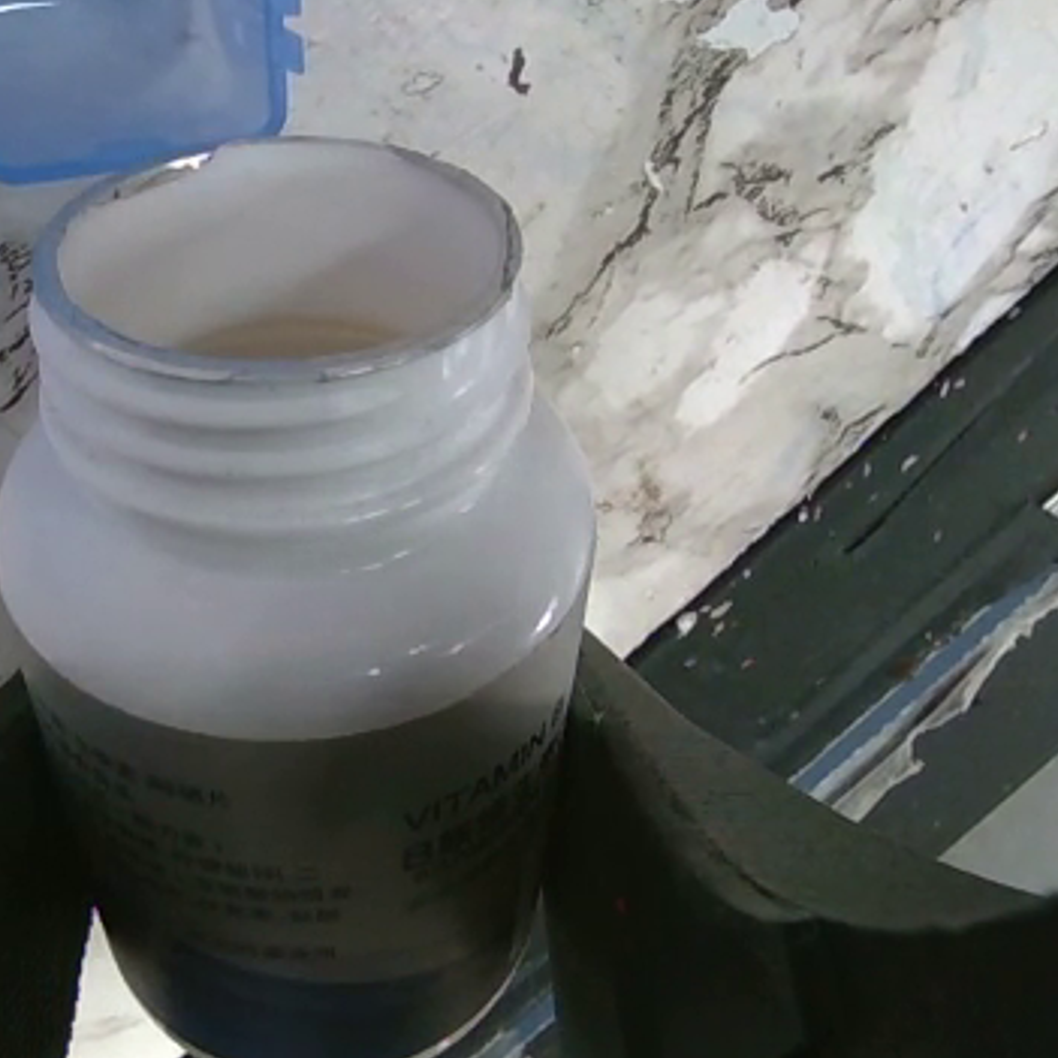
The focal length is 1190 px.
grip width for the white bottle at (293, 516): 4.6 centimeters.
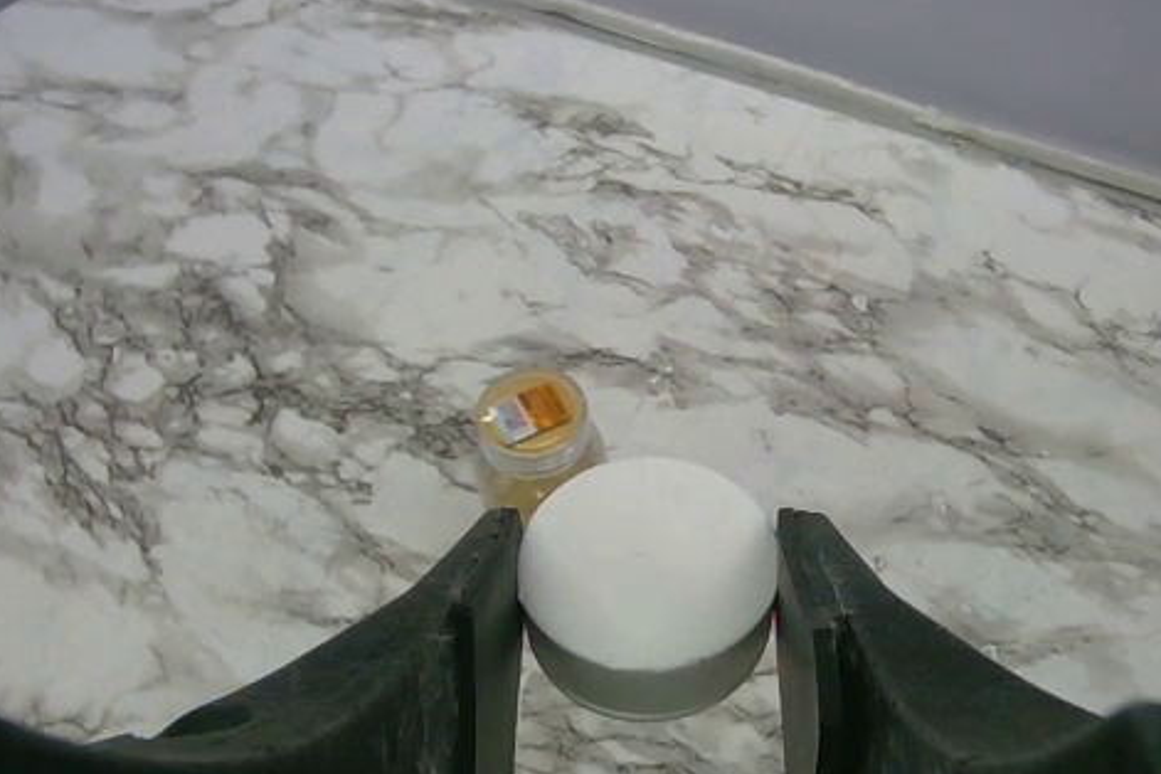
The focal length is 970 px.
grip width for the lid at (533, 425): 3.8 centimeters.
